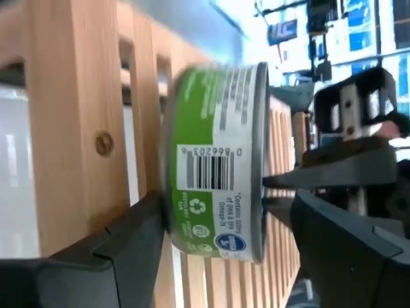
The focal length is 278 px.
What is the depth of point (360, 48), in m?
3.918
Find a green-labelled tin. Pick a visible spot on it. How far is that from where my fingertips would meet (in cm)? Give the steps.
Where the fingertips would meet: pixel (227, 204), depth ~ 11.0 cm
Green-labelled tin: pixel (216, 163), depth ~ 9.5 cm
Forward = object depth - fingertip depth = 9.5 - 11.0 = -1.5 cm
Right of the fingertips ~ -0.5 cm
Down from the fingertips ~ -1.7 cm
Distance = sqrt(forward**2 + right**2 + down**2) = sqrt((-1.5)**2 + (-0.5)**2 + (-1.7)**2) = 2.3 cm
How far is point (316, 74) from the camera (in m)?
3.958
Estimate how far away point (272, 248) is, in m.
0.290
